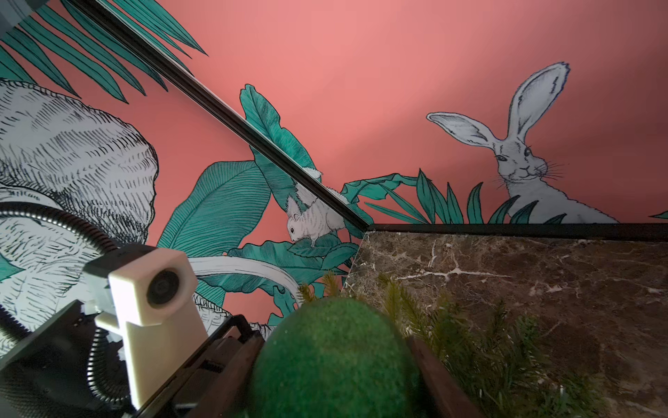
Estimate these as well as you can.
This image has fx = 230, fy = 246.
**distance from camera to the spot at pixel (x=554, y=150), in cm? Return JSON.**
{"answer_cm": 33.0}

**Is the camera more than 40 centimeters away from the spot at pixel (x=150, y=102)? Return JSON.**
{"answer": true}

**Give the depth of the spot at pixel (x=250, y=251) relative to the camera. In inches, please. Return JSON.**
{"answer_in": 26.9}

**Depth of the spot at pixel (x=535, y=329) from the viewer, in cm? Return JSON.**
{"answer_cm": 36.4}

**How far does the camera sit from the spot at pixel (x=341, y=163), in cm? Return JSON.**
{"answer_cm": 62.0}

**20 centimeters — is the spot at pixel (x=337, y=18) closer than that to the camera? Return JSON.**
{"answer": false}

